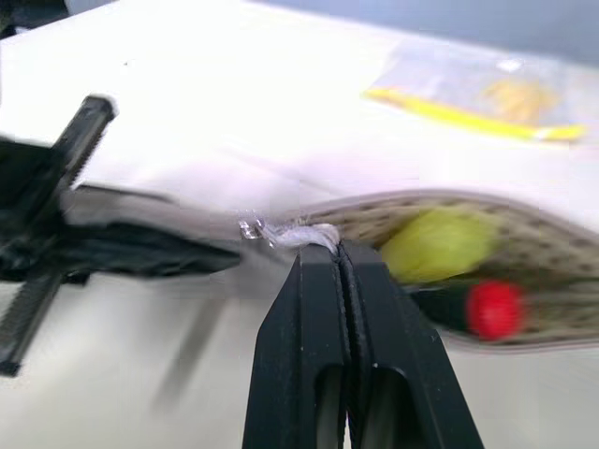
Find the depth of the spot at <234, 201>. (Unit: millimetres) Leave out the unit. 312
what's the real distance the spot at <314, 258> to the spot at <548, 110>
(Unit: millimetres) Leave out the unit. 443
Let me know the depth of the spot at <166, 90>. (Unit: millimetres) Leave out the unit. 439
